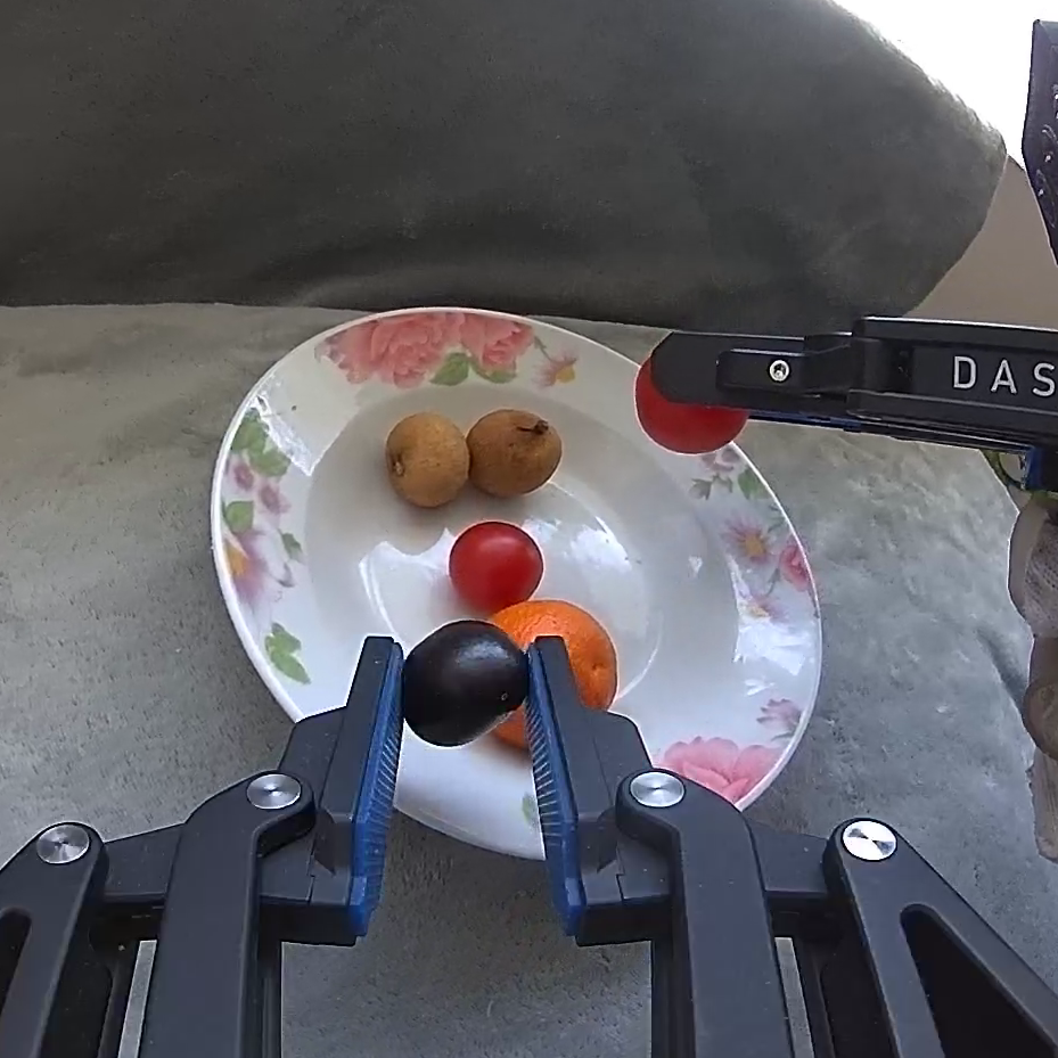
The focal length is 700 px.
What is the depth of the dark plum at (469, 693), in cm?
12.4
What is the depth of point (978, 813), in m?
0.192
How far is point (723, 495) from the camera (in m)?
0.229
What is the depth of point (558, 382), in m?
0.244
